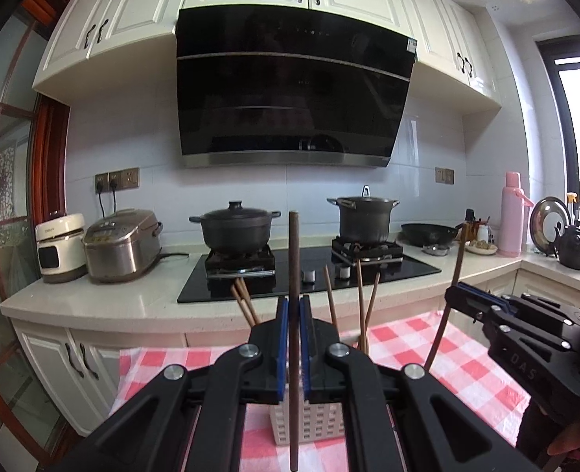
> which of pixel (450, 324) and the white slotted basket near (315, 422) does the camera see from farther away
pixel (450, 324)
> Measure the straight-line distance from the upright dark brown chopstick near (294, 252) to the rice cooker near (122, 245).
719 mm
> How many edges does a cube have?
Twelve edges
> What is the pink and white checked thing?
It is a tablecloth.
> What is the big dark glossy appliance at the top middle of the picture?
A range hood
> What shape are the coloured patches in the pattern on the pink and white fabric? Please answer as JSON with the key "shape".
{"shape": "square"}
